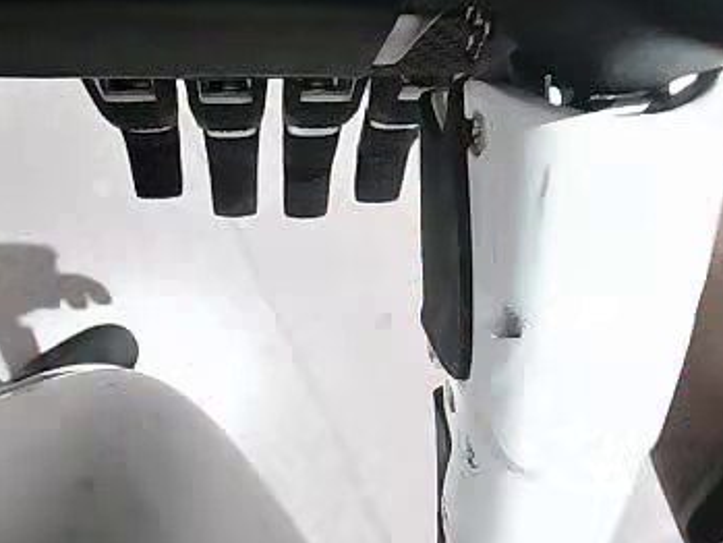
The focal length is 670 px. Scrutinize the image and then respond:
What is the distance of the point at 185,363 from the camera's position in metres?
0.60

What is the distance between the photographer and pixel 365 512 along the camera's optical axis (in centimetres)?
69.6

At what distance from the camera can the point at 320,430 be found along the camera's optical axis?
2.190 ft

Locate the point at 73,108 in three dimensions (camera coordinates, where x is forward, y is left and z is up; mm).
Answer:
(559, 252, 143)

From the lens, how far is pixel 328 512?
2.217ft

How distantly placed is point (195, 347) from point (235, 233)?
0.370ft

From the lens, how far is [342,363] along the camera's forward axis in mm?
677

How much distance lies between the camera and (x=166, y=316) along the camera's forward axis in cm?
59.5

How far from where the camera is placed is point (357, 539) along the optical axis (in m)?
0.69

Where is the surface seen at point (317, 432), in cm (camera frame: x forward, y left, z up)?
(66.7, 4.4, -15.8)

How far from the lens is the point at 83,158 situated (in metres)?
0.56

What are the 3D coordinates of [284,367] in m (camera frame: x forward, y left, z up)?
(0.649, 0.075, -0.093)

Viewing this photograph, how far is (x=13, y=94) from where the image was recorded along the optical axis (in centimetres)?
53.6
